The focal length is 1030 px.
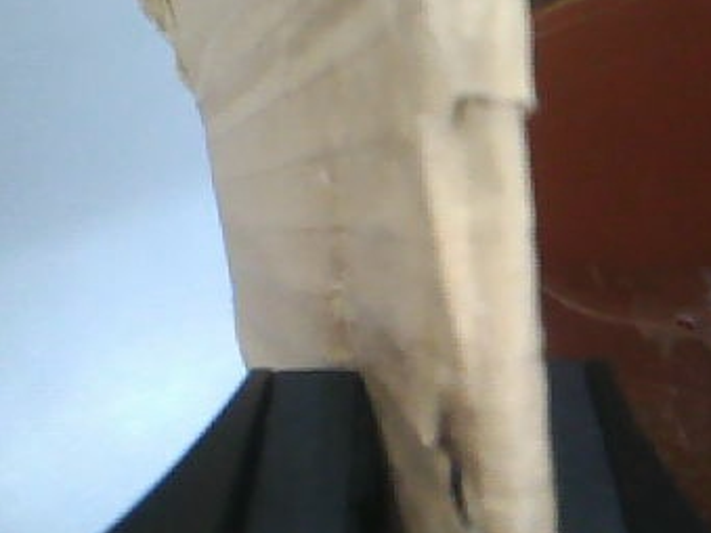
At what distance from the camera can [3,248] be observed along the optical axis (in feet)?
3.435

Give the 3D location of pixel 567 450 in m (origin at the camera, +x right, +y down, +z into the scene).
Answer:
(0.019, 0.016, 0.093)

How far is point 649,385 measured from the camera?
0.286 metres

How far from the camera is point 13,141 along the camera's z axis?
1.055m

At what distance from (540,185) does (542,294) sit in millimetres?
38

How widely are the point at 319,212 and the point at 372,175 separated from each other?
0.022 meters

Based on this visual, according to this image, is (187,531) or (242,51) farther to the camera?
(242,51)

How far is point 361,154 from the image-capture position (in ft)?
0.357

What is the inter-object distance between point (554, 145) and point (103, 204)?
0.858m

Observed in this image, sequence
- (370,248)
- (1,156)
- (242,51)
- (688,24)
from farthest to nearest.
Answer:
1. (1,156)
2. (688,24)
3. (242,51)
4. (370,248)

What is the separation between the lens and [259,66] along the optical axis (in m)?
0.149

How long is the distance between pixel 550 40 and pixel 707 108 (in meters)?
0.050

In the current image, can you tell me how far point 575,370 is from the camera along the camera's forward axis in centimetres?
10.3

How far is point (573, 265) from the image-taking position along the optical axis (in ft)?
0.951

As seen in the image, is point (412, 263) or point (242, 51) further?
point (242, 51)

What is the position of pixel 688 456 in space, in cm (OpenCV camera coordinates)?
(9.0, 5.1, 28.3)

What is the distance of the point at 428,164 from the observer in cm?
9.0

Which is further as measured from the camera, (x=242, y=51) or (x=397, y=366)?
(x=242, y=51)

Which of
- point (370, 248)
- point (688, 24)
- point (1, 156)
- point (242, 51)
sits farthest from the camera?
point (1, 156)

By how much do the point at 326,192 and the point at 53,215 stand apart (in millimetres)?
984

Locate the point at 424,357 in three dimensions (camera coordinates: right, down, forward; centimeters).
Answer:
(0.6, 0.8, 9.4)

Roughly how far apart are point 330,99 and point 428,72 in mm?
29

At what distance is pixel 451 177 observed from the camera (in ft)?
0.292
